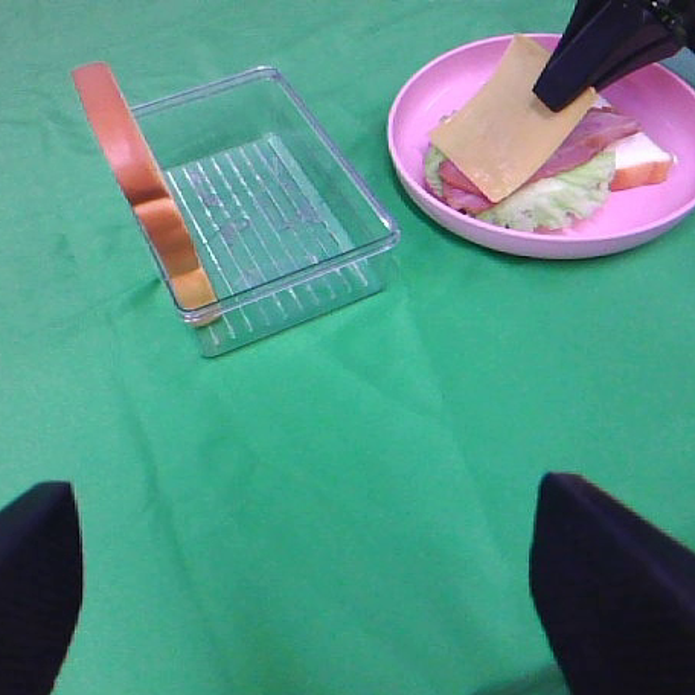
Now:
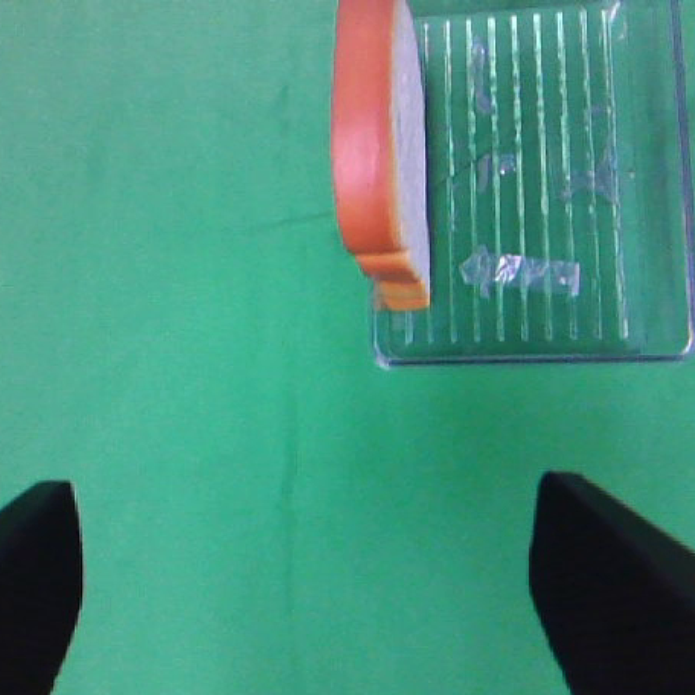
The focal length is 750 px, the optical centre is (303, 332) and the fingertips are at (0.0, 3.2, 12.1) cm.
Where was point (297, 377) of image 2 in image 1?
[135, 402]
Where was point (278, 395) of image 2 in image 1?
[120, 423]
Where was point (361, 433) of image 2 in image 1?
[205, 419]
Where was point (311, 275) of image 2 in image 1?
[122, 331]
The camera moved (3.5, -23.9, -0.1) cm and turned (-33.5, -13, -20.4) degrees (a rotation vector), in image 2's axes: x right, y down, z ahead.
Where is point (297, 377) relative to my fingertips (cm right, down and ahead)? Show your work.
Same point in image 1: (135, 402)
Lens distortion: small
Corrected for the turn = (135, 402) rotated by (33.5, 13, 20.4) degrees = (369, -99)
Parallax in y = -99 - 377 = -476 px
Pixels from centre = -99 - 332 = -431 px
Depth = (focal length * move down - pixels from centre * move ahead) / parallax = (750 * (-23.9) - (-431) * (-0.1)) / (-476) = (-17925 - 43.1) / (-476) = -17968.1 / (-476) = 37.7 cm
Right of the camera = (x - centre x) * depth / focal length = (297 - 303) * 37.7 / 750 = -0.3 cm
Down from the camera = (y - centre y) * depth / focal length = (377 - 332) * 37.7 / 750 = 2.3 cm
From the fingertips = (right, down, depth) - fingertips = (-0.3, 2.3, 37.7) - (0.0, 3.2, 12.1) = (-0.3, -0.9, 25.6) cm
Between the fingers? no
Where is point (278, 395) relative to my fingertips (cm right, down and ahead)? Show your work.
Same point in image 1: (120, 423)
Lens distortion: small
Corrected for the turn = (120, 423) rotated by (33.5, 13, 20.4) degrees = (346, -79)
Parallax in y = -79 - 395 = -474 px
Pixels from centre = -79 - 332 = -411 px
Depth = (focal length * move down - pixels from centre * move ahead) / parallax = (750 * (-23.9) - (-411) * (-0.1)) / (-474) = (-17925 - 41.1) / (-474) = -17966.1 / (-474) = 37.9 cm
Right of the camera = (x - centre x) * depth / focal length = (278 - 303) * 37.9 / 750 = -1.3 cm
Down from the camera = (y - centre y) * depth / focal length = (395 - 332) * 37.9 / 750 = 3.2 cm
From the fingertips = (right, down, depth) - fingertips = (-1.3, 3.2, 37.9) - (0.0, 3.2, 12.1) = (-1.3, 0.0, 25.8) cm
Between the fingers? no
